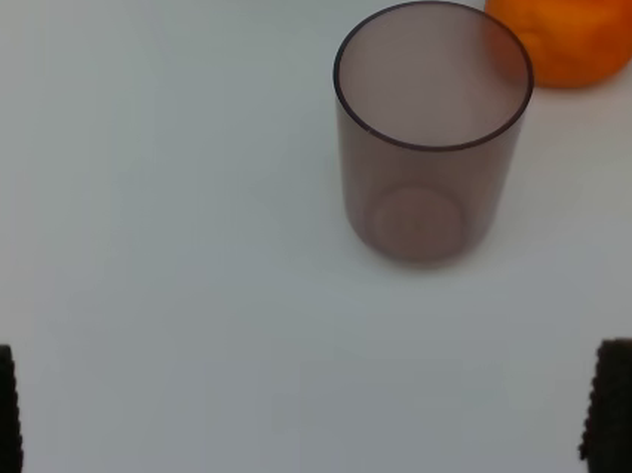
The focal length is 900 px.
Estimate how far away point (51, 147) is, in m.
0.444
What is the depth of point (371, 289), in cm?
39.0
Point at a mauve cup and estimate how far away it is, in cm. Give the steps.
Location: (435, 80)
Edge pixels: (379, 251), (455, 4)
Size in the image = √((455 - 379)² + (251 - 4)²) = 258 px
Actual size ≈ 10.9 cm
Distance = focal length × actual size / size in the image = 900 × 10.9 / 258 = 38.0 cm
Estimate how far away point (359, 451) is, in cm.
35.2
